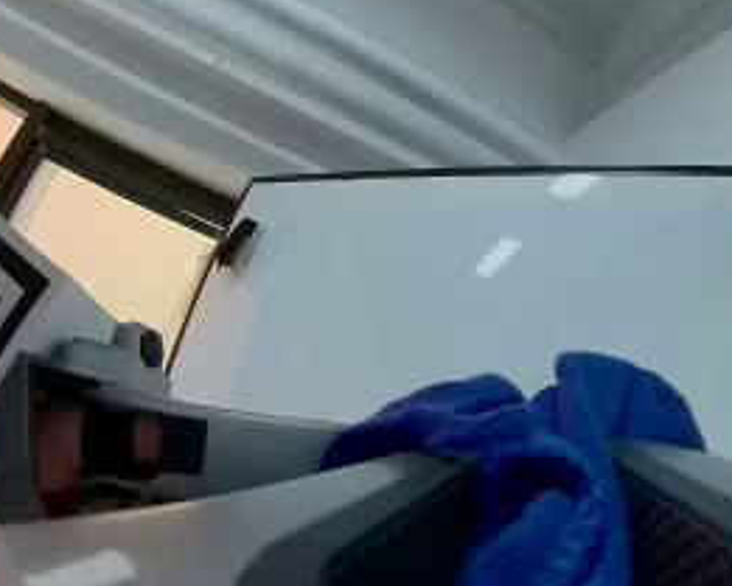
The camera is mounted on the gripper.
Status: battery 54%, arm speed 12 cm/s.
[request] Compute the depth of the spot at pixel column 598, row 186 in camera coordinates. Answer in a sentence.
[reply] It's about 61.1 cm away.
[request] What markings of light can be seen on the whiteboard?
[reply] Bright white slanted reflections
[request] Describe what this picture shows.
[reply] A crumpled blue cloth lies in the foreground near a grey and white surface, with a large whiteboard, a window and a pale ceiling behind it in a tilted indoor view.
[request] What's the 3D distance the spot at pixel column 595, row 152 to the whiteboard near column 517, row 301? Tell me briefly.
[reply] Roughly 105.4 cm in a straight line.
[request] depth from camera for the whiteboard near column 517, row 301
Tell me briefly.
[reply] 64.1 cm or so.
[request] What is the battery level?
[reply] 54%
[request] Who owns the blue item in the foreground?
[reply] The photo doesn't show who owns it, so I can't tell.
